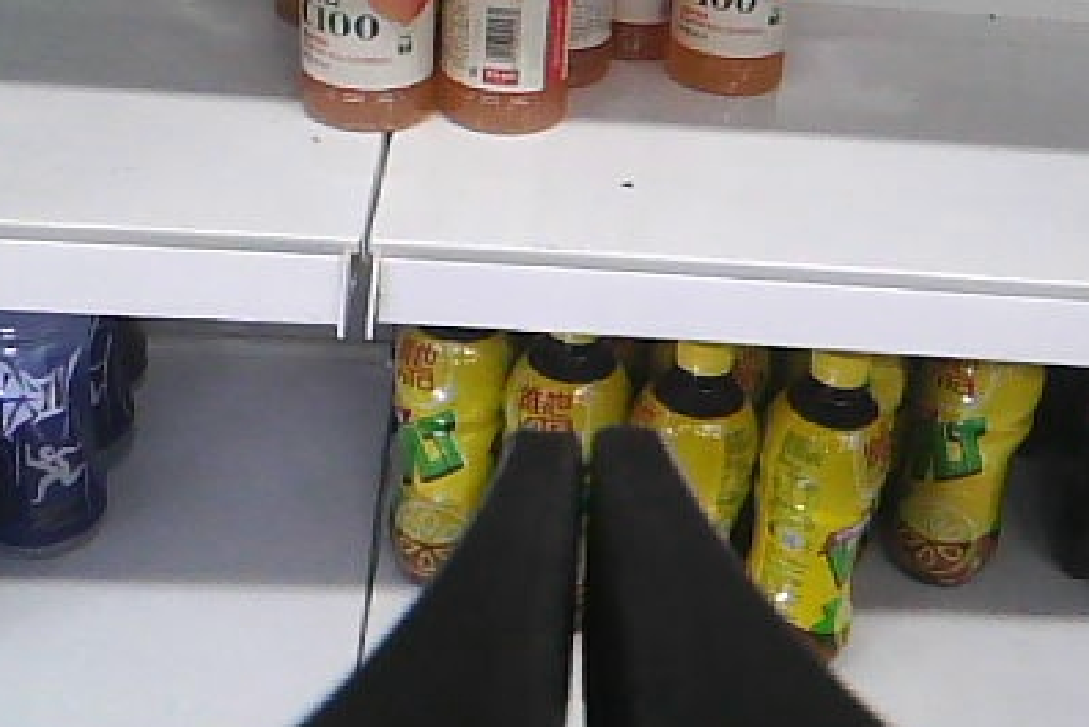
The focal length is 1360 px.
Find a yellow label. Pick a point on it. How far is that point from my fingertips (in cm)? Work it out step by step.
Where the fingertips would meet: at (587, 524), depth ≈ 12.0 cm
Yellow label: at (824, 473), depth ≈ 68.5 cm
Ahead = object depth - fingertip depth = 68.5 - 12.0 = 56.5 cm
Right of the fingertips ≈ 11.9 cm
Down from the fingertips ≈ 11.5 cm
Straight-line distance = sqrt(ahead^2 + right^2 + down^2) = sqrt(56.5^2 + 11.9^2 + 11.5^2) = 58.9 cm
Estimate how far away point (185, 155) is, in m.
0.605
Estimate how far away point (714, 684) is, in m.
0.077
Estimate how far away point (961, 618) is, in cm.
80.9
